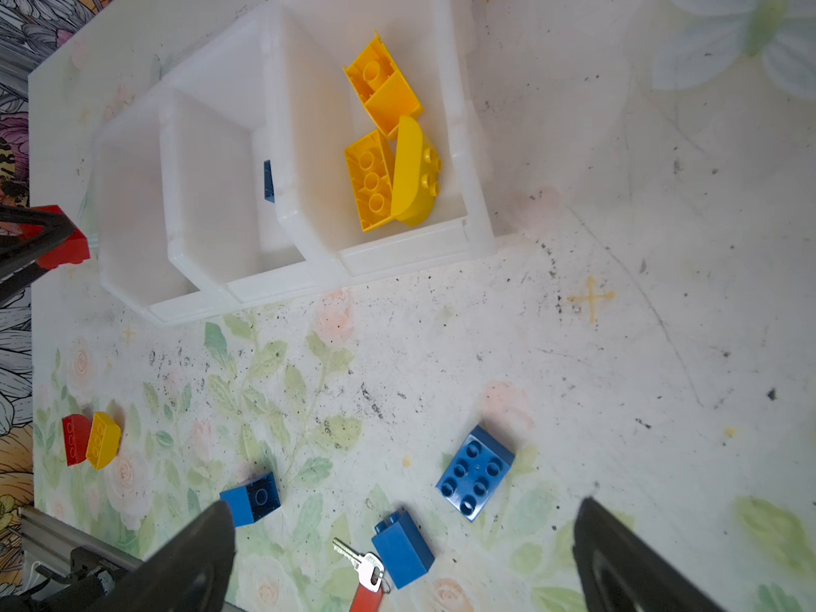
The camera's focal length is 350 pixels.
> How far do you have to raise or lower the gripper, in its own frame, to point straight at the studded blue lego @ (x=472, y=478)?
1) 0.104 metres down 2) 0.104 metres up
1)
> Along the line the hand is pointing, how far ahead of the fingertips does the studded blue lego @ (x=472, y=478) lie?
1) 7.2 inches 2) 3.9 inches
2)
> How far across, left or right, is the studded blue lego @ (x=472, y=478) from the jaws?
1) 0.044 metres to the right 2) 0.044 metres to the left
1)
